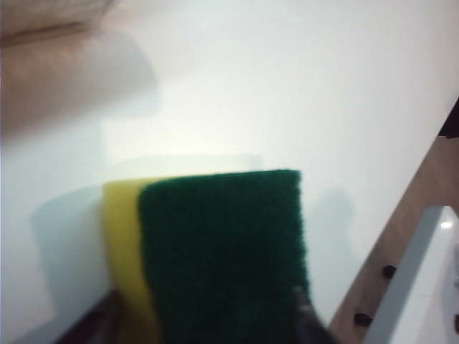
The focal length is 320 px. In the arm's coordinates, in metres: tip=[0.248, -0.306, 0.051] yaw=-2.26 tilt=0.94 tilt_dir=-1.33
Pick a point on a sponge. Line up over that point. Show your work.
Sponge: pixel (222, 239)
Spot straight below the gripper: (197, 301)
Error right in the image ~ 0.007 m
Error up in the image ~ 0.019 m
Image right, in the arm's axes = (cos(yaw), sin(yaw)) = (cos(-2.26), sin(-2.26)) = (-0.636, -0.772)
Image up, in the arm's axes = (-sin(yaw), cos(yaw)) = (0.772, -0.636)
Move = error right * image right + error up * image up = 0.007 * (-0.636, -0.772) + 0.019 * (0.772, -0.636) = (0.010, -0.017) m
New position = tip + move = (0.248, -0.306) + (0.010, -0.017) = (0.258, -0.323) m
Distance to move = sqrt(0.010**2 + (-0.017)**2) = 0.01972 m
Already lined up (within 0.02 m)? 0.01972 < 0.02, so yes
